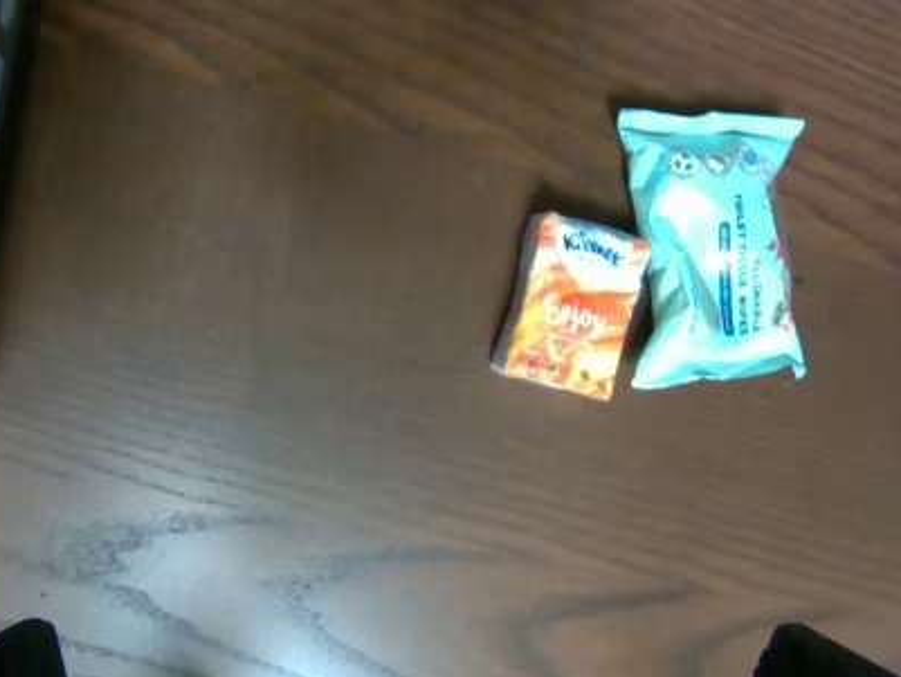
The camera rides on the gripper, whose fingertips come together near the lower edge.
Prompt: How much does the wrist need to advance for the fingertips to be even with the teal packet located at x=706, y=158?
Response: Around 25.5 centimetres forward.

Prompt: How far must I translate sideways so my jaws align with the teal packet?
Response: Around 12.9 centimetres to the right.

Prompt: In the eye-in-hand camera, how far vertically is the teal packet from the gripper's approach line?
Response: Estimate: 3.1 centimetres up.

